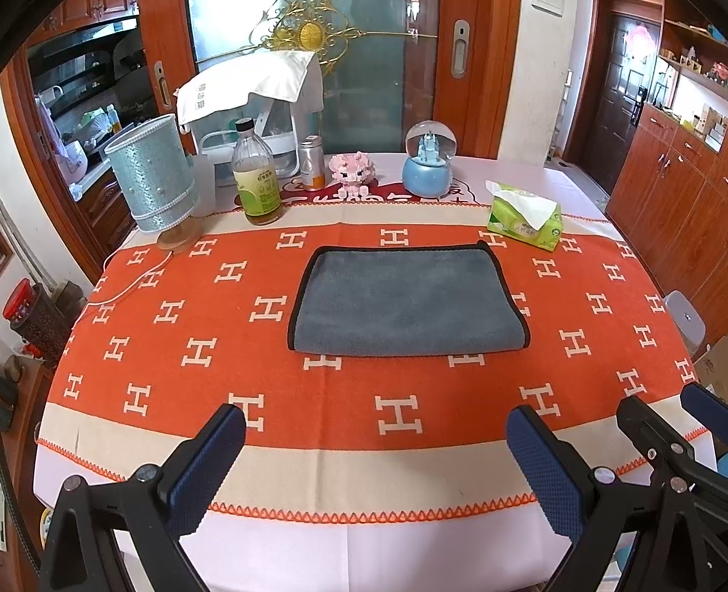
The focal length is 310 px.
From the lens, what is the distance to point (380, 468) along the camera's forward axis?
27.9 cm

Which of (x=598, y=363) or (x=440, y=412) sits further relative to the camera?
(x=598, y=363)

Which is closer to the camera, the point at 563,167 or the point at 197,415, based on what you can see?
the point at 197,415

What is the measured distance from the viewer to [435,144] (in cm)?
53.4

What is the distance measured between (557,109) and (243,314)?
0.91 metres

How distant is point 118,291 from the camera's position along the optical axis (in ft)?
1.51

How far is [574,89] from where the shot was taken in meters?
2.03

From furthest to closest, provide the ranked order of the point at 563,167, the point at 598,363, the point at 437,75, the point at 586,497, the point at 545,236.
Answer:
the point at 563,167 > the point at 437,75 > the point at 545,236 > the point at 598,363 > the point at 586,497

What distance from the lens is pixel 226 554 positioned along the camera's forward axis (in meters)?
0.21

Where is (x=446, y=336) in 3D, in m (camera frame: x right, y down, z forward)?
(0.099, 0.048, 0.360)

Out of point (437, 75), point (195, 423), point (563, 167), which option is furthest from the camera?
point (563, 167)

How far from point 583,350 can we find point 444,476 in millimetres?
268

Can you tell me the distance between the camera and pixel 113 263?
0.52 m

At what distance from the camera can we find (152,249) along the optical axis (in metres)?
0.53

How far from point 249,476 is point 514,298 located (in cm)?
41.7

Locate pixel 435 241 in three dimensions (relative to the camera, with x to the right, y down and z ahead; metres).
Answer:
(0.119, -0.092, 0.505)

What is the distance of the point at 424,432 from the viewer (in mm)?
302

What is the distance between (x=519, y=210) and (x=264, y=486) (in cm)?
52.6

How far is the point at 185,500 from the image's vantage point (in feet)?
0.21

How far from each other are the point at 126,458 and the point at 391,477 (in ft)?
1.09

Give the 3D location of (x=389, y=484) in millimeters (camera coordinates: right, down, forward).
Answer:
(25, 186, 267)

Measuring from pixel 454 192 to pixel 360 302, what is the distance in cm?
36.9
